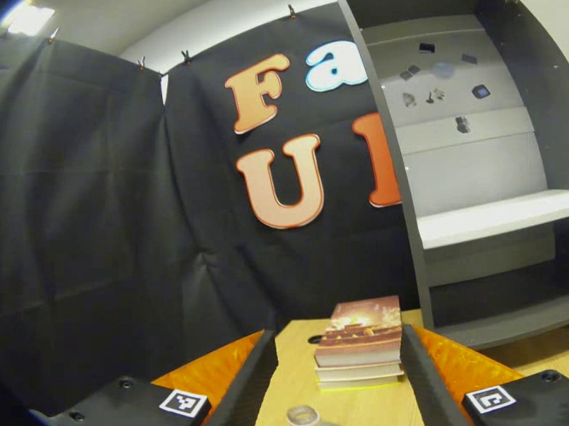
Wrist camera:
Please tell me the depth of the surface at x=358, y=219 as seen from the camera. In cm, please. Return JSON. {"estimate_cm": 78.0}
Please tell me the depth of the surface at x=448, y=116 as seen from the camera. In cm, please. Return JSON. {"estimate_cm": 53.6}
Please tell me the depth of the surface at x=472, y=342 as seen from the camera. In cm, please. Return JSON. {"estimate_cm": 30.1}
